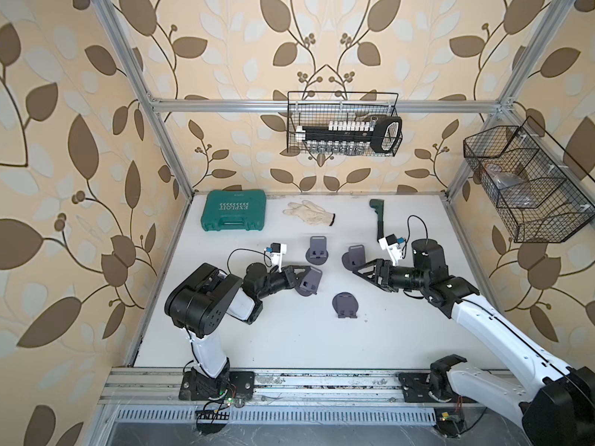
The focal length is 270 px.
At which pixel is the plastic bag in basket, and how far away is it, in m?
(514, 189), 0.710 m
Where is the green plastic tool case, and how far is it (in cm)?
(223, 209), 111.3 cm
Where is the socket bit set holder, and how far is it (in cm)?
(378, 134), 84.5 cm
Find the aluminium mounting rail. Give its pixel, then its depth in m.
(139, 387), 0.769 m
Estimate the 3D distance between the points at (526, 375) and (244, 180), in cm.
107.5
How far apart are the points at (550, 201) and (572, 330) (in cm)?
33.9
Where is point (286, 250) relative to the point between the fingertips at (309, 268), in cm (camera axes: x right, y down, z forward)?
-7.1, -6.1, -3.7
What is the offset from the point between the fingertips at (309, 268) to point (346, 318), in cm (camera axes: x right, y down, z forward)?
11.7, 15.3, -3.0
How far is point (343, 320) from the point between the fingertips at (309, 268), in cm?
19.6
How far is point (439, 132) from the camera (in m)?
1.024
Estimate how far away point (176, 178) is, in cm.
116.6
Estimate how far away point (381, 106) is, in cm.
91.1
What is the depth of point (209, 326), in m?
0.497
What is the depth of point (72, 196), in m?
0.652
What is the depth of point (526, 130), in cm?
81.8
